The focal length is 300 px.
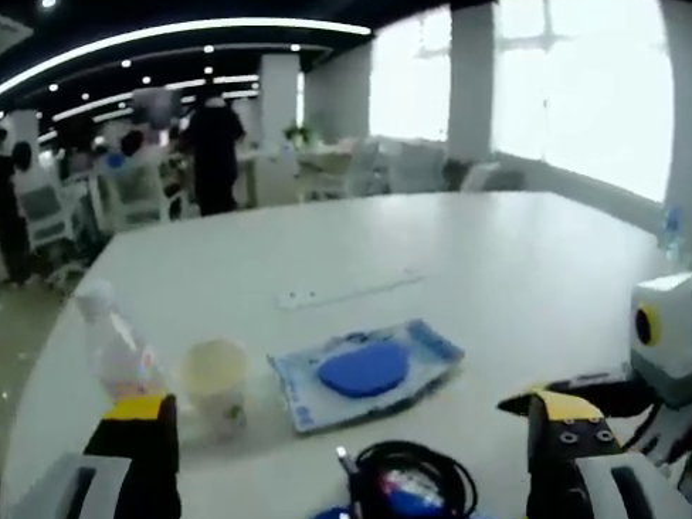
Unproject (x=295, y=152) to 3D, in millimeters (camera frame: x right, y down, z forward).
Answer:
(-536, -1140, 3042)

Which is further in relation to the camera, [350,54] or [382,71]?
[350,54]

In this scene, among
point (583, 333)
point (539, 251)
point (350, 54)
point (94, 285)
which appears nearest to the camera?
point (94, 285)

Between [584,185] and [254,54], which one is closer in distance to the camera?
[584,185]

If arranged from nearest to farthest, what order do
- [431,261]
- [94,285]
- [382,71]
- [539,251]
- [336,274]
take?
1. [94,285]
2. [336,274]
3. [431,261]
4. [539,251]
5. [382,71]

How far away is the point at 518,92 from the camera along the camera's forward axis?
2.100 m

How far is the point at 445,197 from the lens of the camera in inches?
47.53

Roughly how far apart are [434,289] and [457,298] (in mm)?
44

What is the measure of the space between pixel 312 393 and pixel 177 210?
2388 mm

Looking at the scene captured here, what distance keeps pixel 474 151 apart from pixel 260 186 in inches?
87.14

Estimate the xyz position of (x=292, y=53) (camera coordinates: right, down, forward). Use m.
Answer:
(-1.028, -3.958, 4.735)

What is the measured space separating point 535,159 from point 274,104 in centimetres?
455.6

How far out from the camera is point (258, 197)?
118.38 inches

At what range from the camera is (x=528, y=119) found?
2.101 m

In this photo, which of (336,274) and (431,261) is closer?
(336,274)

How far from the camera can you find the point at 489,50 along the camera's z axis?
2.153m

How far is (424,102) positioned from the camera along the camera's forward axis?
3281 mm

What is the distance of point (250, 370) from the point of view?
332mm

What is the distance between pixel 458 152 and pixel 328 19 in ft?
9.379

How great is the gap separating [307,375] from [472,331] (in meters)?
0.246

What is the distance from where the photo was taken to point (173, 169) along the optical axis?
7.211 ft

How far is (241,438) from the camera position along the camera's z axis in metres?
0.244

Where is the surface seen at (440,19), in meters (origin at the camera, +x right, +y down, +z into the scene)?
(1.099, -2.877, 2.608)
